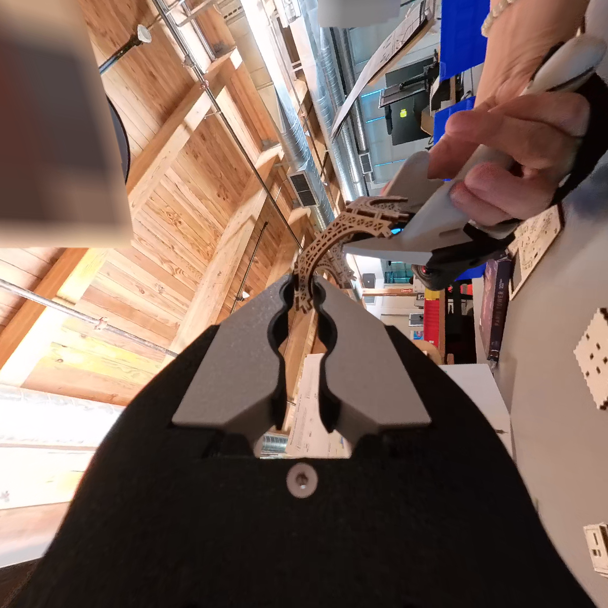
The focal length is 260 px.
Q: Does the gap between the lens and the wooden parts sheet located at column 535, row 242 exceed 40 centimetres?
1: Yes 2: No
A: 2: No
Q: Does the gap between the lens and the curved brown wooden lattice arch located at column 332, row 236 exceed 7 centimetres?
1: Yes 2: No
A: 1: Yes
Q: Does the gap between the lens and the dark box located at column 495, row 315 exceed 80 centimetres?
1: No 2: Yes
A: 1: No
